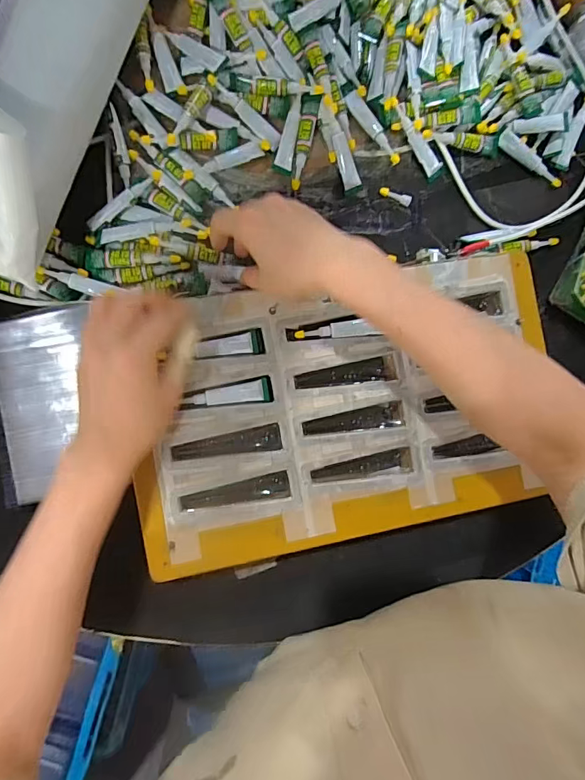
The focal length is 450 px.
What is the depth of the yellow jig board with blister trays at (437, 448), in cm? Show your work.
Opposite edges: (147, 559), (538, 488)
Real span ≈ 35.0 cm
Apparent span = √((538 − 147)² + (559 − 488)²) = 397 px
Distance from the camera = focal length × real span / apparent span = 450 × 35.0 / 397 = 39.7 cm
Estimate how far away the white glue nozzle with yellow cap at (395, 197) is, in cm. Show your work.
Opposite edges: (378, 191), (411, 203)
Real span ≈ 3.5 cm
Apparent span = √((411 − 378)² + (203 − 191)²) = 35 px
Distance from the camera = focal length × real span / apparent span = 450 × 3.5 / 35 = 45.0 cm
